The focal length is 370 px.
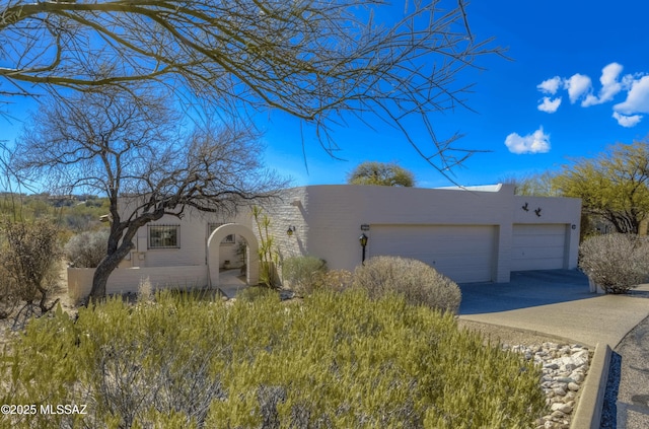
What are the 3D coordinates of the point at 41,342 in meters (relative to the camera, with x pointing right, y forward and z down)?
(-1.70, 2.24, 0.77)

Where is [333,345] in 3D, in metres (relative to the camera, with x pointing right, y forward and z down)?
(0.07, 2.99, 1.05)

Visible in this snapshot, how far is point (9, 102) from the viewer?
307 cm

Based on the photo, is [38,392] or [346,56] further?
[346,56]

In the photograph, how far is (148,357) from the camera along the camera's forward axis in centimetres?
247

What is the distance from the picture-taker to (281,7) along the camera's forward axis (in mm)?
2723

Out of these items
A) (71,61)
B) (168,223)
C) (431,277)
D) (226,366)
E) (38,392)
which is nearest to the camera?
(38,392)

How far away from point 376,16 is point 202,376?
2.80 metres

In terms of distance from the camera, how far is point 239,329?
331cm

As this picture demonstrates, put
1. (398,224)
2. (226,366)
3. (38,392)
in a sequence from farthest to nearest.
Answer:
(398,224) > (226,366) > (38,392)

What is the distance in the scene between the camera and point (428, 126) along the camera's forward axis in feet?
8.67

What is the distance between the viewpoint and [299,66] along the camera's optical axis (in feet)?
9.60

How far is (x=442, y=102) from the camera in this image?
2736 millimetres

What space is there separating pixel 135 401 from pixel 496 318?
27.3 ft

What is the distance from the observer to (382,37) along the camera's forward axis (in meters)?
2.73

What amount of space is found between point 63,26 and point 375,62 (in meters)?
2.62

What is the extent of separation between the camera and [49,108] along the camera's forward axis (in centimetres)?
930

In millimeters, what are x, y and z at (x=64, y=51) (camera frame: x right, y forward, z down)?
(-2317, 3332, -1454)

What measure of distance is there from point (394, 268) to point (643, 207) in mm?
20047

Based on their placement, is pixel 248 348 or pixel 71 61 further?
pixel 71 61

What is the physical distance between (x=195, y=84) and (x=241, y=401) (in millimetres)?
2904

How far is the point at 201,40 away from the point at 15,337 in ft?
8.74
